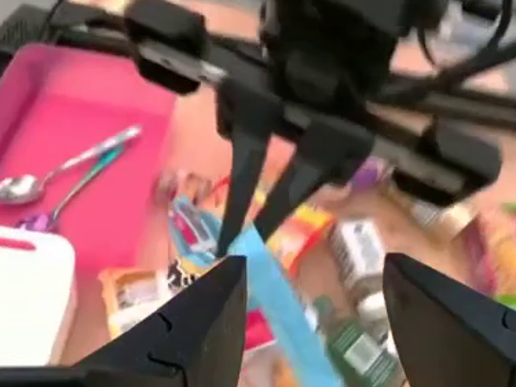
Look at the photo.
To center the green-lidded jar on the gripper's axis, what sideways and vertical motion is required?

7.7 centimetres right, 22.5 centimetres down

Give the distance from the end effector fingertips to the metal spoon at pixel (x=14, y=190).

43.8 centimetres

Quick check: fingertips to the green-lidded jar, along the approach axis, how far?

22.0 centimetres

